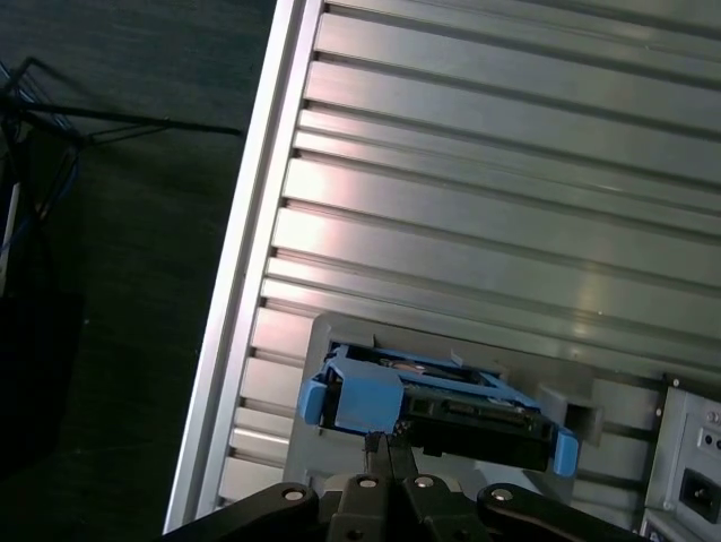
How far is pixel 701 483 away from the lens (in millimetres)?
299

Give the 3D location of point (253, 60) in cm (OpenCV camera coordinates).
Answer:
(-28.9, -57.0, 121.0)

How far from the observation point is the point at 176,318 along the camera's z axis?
1.171 metres

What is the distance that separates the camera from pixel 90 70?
4.011ft

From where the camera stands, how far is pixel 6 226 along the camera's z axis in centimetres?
106.3

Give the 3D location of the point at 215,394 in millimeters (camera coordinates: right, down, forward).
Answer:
(-114, 97, 349)

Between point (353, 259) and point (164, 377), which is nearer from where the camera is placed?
point (353, 259)

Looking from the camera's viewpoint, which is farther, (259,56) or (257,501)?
(259,56)

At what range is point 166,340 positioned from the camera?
3.834 ft

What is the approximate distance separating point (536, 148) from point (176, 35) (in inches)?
47.87

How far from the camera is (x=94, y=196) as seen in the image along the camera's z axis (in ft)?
3.923

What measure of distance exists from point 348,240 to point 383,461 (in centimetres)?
22.7

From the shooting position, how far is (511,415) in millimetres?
193

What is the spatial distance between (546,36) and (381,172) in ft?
0.549

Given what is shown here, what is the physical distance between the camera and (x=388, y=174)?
34.8 centimetres

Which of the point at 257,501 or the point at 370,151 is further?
the point at 370,151

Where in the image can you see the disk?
(450,407)

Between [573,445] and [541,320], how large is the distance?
174 mm
